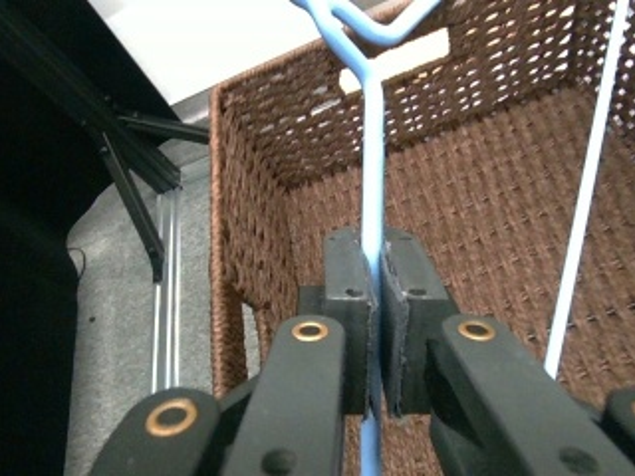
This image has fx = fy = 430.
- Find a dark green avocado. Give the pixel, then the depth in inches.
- dark green avocado not found
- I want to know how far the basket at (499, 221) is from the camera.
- 11.9 inches
